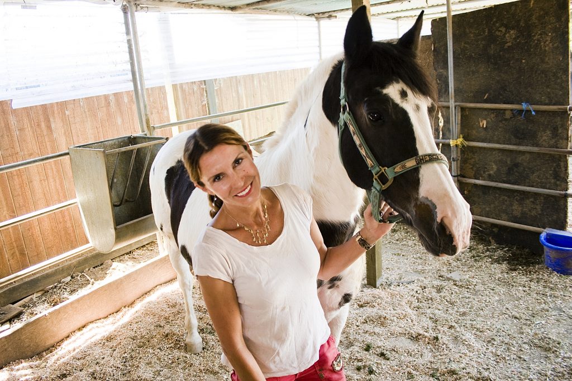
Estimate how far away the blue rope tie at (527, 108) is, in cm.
315.0
